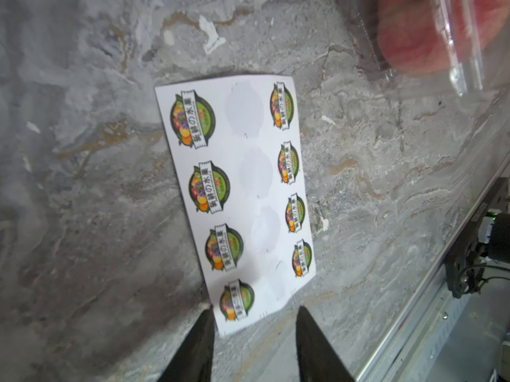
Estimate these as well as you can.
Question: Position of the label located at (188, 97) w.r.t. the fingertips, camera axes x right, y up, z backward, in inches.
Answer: (-1.2, 3.6, 0.0)

